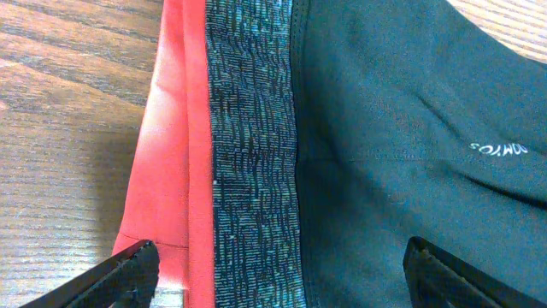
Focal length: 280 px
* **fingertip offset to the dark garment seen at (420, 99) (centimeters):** right 9, up 3 and forward 10
